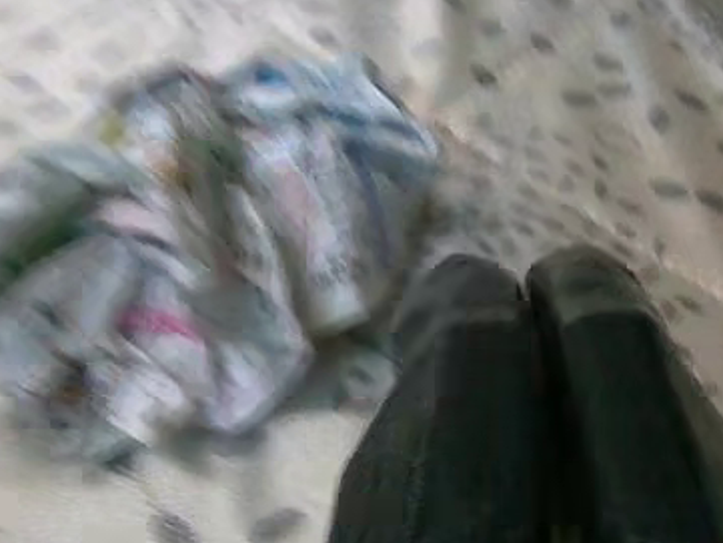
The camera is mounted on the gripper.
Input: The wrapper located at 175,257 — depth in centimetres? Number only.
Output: 14.8
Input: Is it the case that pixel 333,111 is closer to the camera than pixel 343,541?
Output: No
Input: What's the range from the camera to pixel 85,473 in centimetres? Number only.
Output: 14.8
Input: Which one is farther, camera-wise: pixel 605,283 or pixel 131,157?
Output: pixel 131,157
